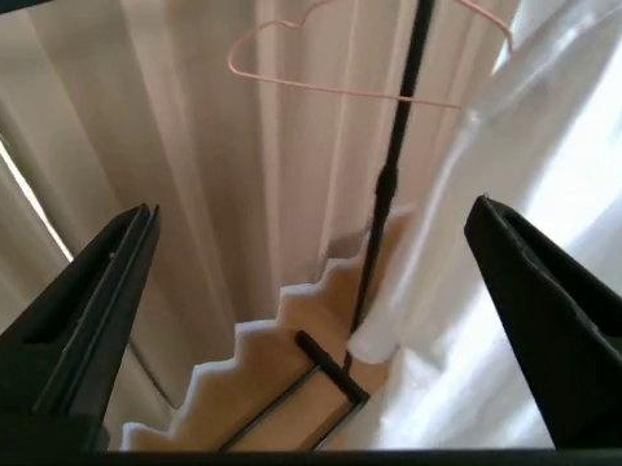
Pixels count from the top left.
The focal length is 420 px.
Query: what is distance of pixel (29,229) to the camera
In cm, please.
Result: About 60cm
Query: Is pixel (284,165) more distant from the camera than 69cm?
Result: Yep
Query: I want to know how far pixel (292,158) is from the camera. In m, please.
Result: About 1.04m
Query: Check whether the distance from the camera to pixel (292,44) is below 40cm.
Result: Nope
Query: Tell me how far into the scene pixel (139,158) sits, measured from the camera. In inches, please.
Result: About 27in
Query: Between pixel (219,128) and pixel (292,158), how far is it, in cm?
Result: About 28cm
